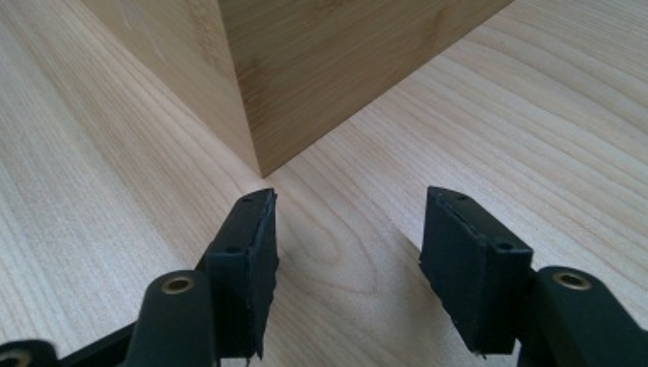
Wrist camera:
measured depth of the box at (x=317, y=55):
10.3 cm
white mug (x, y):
not in view
